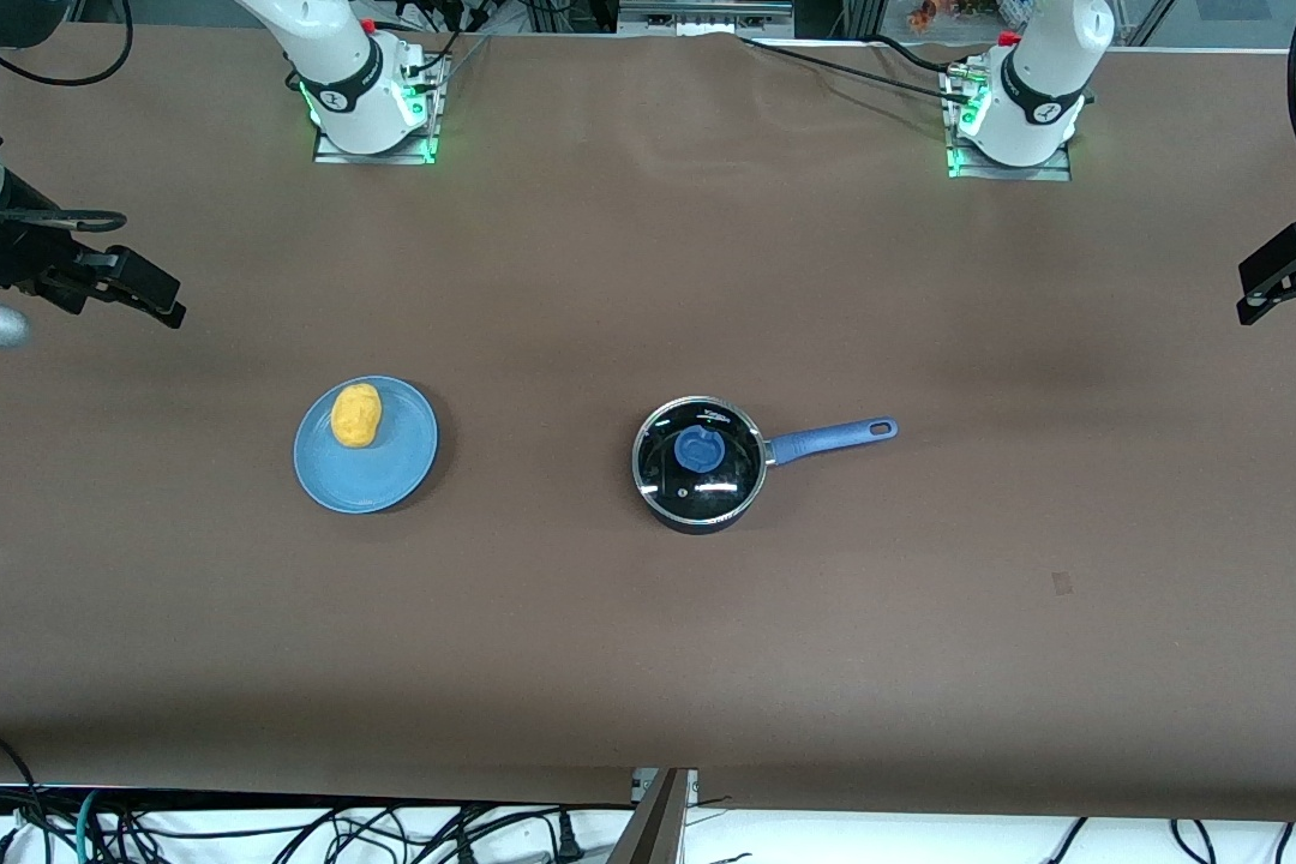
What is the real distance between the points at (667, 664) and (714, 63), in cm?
96.0
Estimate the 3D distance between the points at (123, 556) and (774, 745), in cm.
89.8
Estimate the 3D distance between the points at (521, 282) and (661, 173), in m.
0.282
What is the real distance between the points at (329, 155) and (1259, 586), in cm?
150.2
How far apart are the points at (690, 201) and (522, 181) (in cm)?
27.0
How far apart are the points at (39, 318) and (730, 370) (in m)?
1.032
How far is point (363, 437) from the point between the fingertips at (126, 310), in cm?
40.9
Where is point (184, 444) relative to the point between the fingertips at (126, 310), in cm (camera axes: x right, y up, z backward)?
-21.5, -12.4, -41.5
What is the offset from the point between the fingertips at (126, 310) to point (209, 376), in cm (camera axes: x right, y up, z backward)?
-20.3, -2.5, -45.2
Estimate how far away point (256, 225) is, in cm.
121.7
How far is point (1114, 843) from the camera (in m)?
0.952
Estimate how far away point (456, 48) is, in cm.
131.8
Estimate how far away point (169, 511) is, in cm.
107.2
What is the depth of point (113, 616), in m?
1.030
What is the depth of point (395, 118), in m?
1.233
